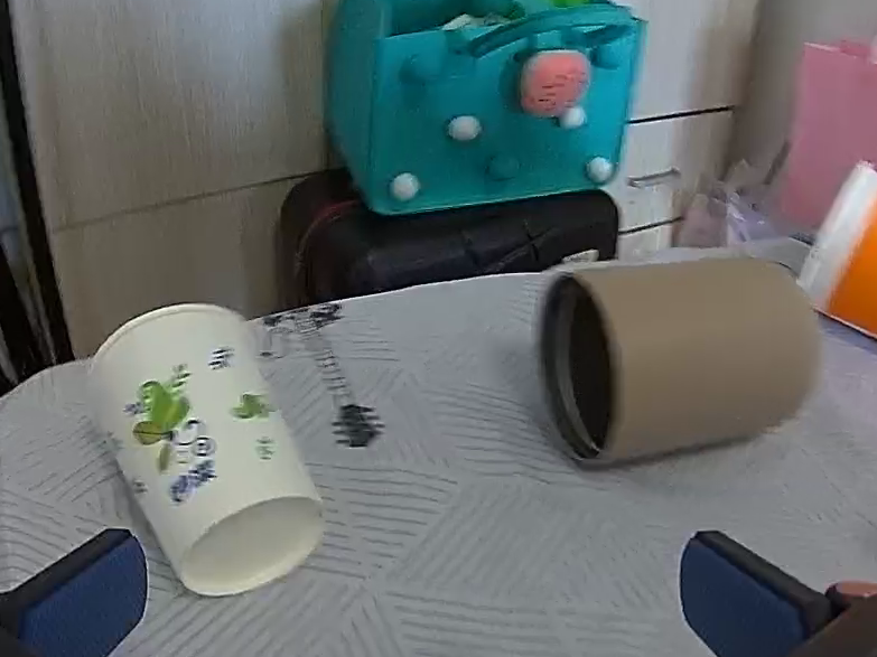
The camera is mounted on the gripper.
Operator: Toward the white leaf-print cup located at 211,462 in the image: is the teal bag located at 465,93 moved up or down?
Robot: down
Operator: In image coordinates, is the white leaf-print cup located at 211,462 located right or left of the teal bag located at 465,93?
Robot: left
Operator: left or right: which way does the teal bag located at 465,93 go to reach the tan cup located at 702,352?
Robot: right
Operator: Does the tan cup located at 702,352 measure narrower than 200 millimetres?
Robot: yes
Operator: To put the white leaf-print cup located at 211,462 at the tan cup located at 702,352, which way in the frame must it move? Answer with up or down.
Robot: up
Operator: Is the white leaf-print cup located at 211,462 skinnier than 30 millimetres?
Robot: no
